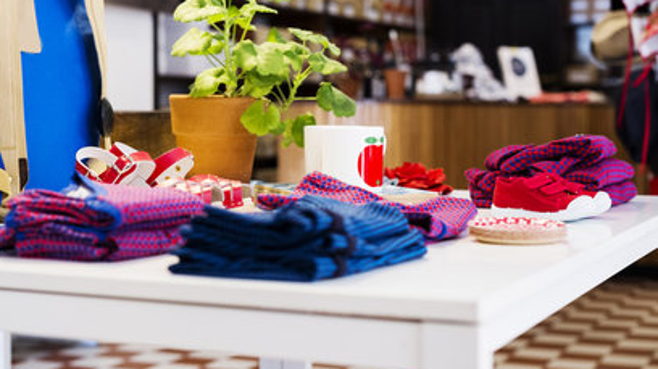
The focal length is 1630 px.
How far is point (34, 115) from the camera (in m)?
2.12
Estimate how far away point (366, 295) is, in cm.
150.3
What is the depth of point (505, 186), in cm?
209.1
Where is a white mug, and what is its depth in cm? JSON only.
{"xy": [347, 153], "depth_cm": 216.0}
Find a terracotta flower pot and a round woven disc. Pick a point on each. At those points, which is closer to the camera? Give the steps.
Terracotta flower pot: pixel (215, 134), depth ≈ 228.7 cm
Round woven disc: pixel (516, 229), depth ≈ 179.7 cm
Comparison: 179.7 < 228.7
Closer to the camera: round woven disc
